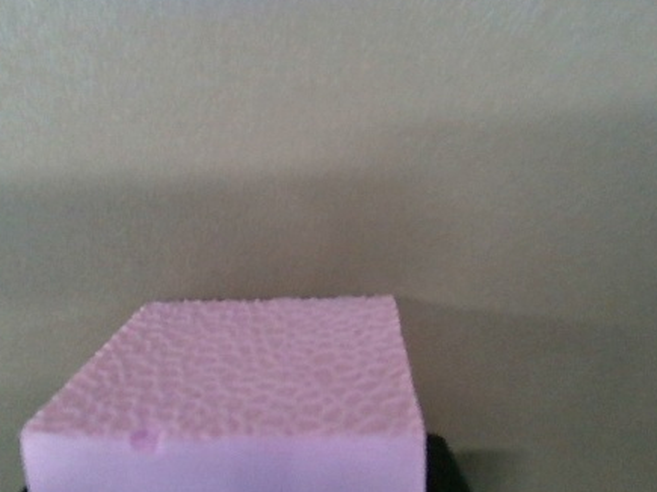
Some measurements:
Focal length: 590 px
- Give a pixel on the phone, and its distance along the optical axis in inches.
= Not in this picture.
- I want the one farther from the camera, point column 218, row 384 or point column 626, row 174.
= point column 626, row 174
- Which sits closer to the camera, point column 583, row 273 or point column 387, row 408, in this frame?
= point column 387, row 408
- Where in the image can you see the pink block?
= column 237, row 430
